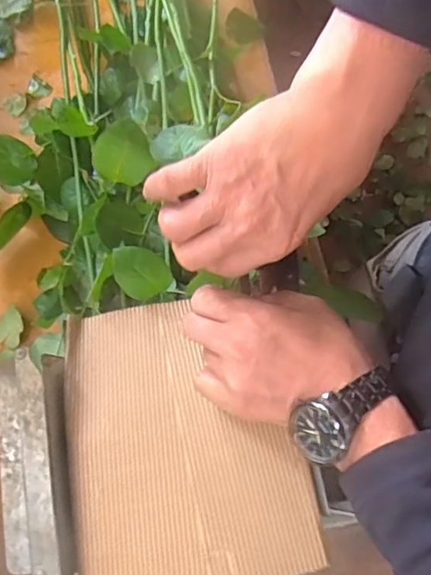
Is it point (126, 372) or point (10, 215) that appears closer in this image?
point (126, 372)

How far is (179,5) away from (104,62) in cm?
10.6

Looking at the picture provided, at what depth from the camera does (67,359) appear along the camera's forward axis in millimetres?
458

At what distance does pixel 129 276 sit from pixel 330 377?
0.18 metres

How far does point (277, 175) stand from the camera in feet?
1.05

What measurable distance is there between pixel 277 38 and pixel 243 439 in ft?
4.40

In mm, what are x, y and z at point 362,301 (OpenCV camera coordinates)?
(119, 11, 455)

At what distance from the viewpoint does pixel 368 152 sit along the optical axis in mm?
317

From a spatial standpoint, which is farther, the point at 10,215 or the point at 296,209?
the point at 10,215

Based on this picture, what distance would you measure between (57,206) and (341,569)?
0.45 meters

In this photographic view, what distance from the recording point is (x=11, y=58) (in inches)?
26.66

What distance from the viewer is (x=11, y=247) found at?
24.49 inches

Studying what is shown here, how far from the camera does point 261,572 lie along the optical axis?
15.35 inches

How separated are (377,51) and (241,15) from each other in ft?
1.42

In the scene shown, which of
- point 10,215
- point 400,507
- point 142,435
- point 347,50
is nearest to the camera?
point 347,50

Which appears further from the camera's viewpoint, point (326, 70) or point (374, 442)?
point (374, 442)

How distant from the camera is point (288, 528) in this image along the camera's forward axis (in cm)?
40.0

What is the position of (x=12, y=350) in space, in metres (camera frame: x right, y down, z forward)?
(-0.212, 0.064, 0.589)

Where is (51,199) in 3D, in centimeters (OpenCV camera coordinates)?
(-17.2, -9.3, 58.2)

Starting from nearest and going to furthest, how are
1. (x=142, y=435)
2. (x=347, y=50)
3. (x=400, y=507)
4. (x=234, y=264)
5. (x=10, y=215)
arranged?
(x=347, y=50), (x=400, y=507), (x=234, y=264), (x=142, y=435), (x=10, y=215)

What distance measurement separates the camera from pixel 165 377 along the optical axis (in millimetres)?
438

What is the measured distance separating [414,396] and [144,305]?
0.22 meters

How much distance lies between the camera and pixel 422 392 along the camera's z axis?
1.185 ft
